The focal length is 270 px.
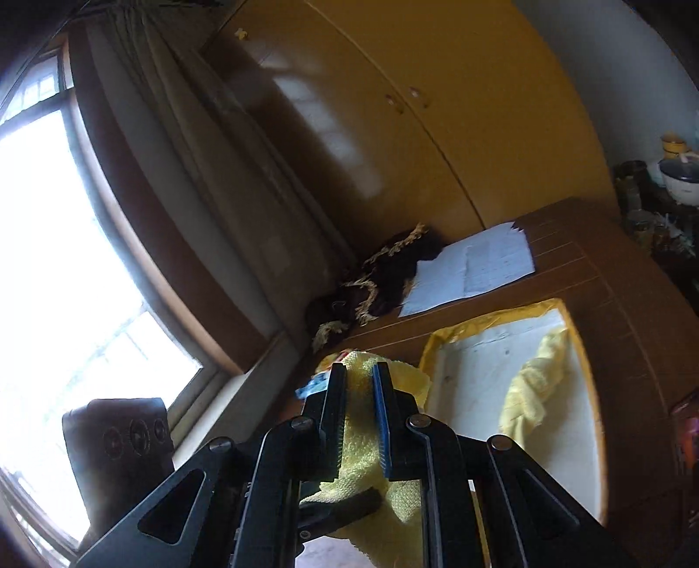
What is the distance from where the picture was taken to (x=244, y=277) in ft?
2.053

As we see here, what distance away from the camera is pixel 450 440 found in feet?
0.224

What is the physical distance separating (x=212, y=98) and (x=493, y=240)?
0.881 meters

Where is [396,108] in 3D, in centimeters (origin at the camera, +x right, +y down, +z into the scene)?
(10.5, -49.2, 55.5)

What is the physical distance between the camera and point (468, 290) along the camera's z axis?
0.480 metres

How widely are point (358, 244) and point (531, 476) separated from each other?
2.695ft

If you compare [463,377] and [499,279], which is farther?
[499,279]

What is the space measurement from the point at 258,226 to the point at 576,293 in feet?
2.197

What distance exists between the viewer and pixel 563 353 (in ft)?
0.750

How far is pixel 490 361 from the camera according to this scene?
0.311m

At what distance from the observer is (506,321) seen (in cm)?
31.4

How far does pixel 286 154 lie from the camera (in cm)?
73.3

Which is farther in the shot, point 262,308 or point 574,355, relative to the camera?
point 262,308

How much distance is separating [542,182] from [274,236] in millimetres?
708

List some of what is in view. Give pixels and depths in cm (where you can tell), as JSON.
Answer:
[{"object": "window", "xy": [53, 262]}, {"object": "tray", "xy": [463, 376], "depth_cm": 32.0}, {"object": "yellow towel", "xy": [358, 455]}]

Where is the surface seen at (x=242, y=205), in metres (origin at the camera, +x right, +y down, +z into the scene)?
(-0.281, -0.234, 0.593)

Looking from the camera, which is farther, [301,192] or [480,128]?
[301,192]

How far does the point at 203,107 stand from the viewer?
534 millimetres
